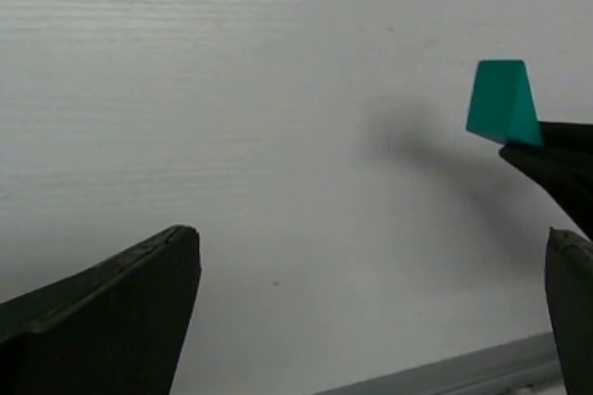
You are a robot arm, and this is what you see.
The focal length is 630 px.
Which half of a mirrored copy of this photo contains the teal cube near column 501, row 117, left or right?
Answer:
left
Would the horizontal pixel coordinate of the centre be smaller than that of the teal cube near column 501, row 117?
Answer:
yes
